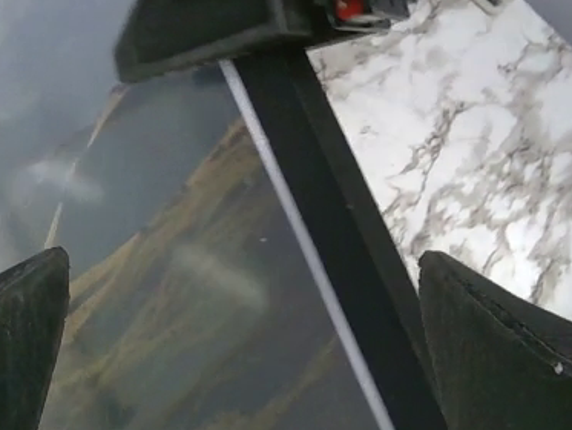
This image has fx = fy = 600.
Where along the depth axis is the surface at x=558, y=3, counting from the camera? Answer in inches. 24.7 in
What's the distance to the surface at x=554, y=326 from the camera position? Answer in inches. 3.8 in
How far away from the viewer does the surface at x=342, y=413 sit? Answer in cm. 20.7 cm
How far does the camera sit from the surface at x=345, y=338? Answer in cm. 20.2 cm
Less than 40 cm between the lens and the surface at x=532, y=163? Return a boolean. false
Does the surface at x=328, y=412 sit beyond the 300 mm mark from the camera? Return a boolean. false
